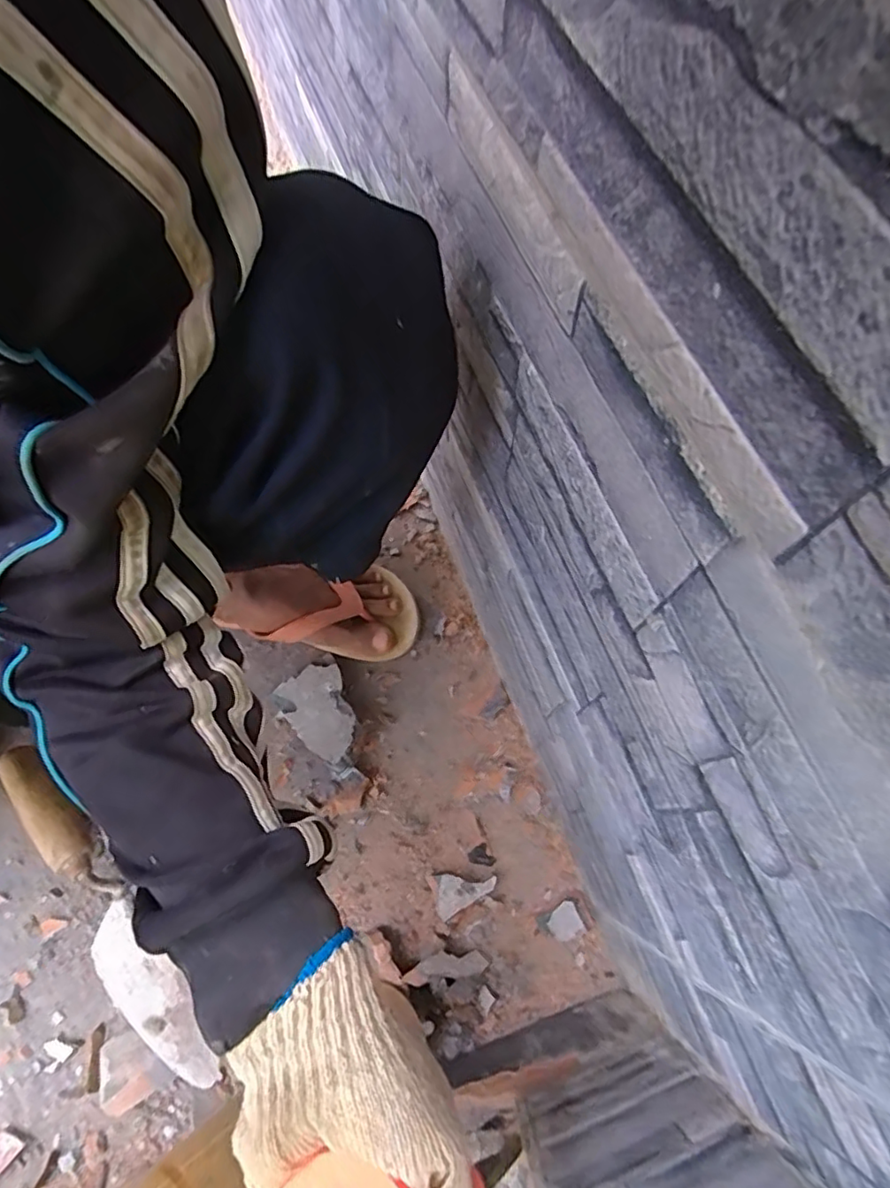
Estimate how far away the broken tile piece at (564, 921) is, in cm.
45.9
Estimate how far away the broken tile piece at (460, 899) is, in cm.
47.0
